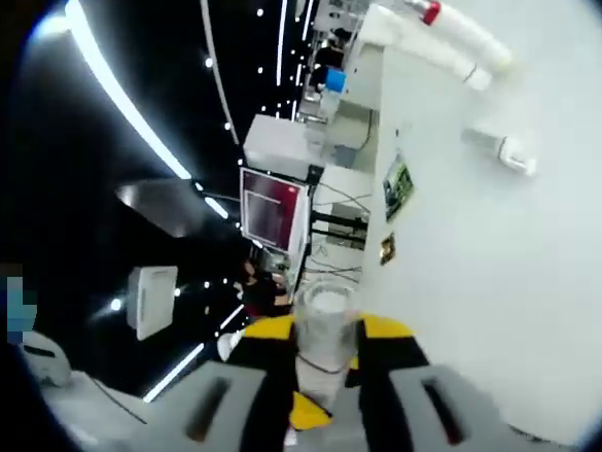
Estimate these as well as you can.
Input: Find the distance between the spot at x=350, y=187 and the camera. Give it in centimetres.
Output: 213.2 cm
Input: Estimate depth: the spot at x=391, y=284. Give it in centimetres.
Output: 38.2 cm
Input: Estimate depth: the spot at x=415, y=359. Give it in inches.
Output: 2.4 in
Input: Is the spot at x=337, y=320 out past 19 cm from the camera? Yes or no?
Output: no
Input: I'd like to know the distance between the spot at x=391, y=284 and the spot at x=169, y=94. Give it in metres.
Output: 3.175 m
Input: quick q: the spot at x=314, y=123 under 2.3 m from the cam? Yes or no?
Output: no
